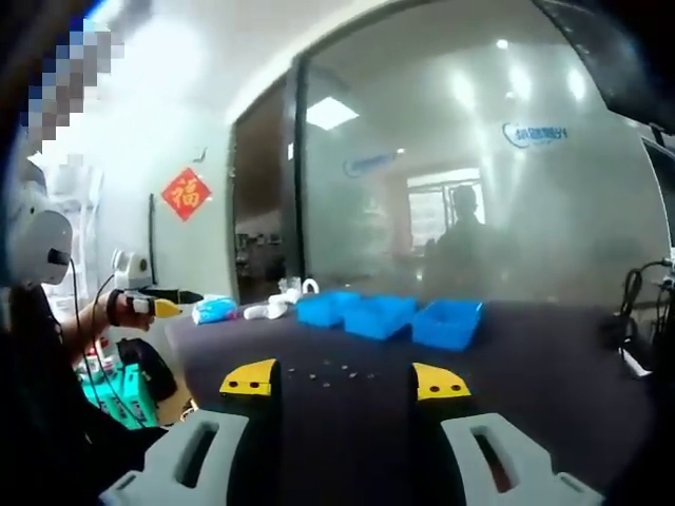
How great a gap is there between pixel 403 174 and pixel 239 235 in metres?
1.445

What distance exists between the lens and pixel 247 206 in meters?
1.571

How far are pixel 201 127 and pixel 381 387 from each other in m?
2.203

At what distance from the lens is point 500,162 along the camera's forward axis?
522 millimetres

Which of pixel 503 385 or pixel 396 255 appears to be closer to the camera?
pixel 503 385

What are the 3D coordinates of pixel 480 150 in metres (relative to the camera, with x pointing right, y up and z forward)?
(0.412, 0.348, 0.555)

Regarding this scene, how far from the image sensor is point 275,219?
1356 millimetres

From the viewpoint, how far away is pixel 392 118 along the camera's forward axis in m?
0.723

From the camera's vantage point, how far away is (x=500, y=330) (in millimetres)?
381

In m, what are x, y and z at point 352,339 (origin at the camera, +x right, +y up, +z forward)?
(0.007, -0.165, 0.444)

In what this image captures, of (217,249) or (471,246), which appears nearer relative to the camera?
(471,246)

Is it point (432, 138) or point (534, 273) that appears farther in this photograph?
point (432, 138)

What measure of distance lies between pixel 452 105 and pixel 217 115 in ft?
6.469

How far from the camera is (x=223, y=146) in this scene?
1.553 metres

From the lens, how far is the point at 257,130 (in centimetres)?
141.0

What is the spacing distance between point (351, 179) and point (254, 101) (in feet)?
4.309

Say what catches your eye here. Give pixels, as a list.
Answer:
- green crate (111, 395)
- bins (381, 314)

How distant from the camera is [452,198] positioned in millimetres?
638
